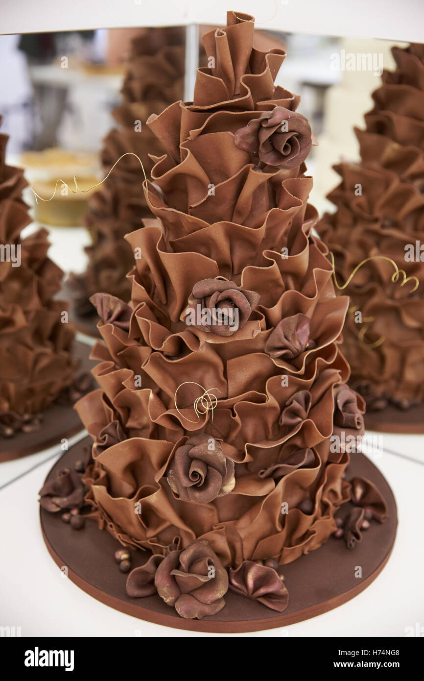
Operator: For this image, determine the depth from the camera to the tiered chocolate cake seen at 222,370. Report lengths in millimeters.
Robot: Roughly 875 mm.
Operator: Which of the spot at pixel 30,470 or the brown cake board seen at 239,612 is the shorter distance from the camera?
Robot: The brown cake board seen at 239,612.
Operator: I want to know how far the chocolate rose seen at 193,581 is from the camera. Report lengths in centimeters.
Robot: Roughly 87.4 cm.
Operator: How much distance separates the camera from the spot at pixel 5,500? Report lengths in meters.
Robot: Roughly 1.061 m.
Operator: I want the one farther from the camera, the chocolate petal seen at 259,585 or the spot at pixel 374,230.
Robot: The spot at pixel 374,230.
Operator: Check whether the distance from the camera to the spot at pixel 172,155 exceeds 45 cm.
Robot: Yes.
